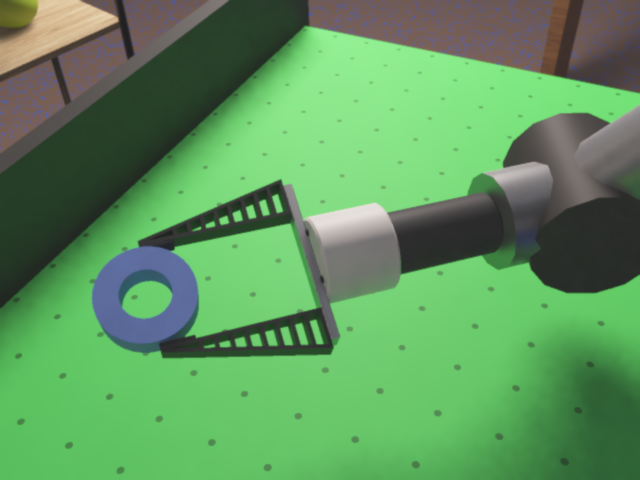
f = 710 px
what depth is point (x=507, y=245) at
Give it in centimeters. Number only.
47.7
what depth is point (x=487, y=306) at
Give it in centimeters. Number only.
58.6
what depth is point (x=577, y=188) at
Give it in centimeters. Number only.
45.8
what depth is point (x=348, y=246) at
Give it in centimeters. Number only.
44.1
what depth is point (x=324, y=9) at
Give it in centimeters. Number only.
285.4
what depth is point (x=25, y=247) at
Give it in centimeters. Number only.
60.4
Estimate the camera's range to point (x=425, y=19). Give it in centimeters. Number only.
276.6
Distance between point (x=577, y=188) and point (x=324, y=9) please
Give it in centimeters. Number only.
256.0
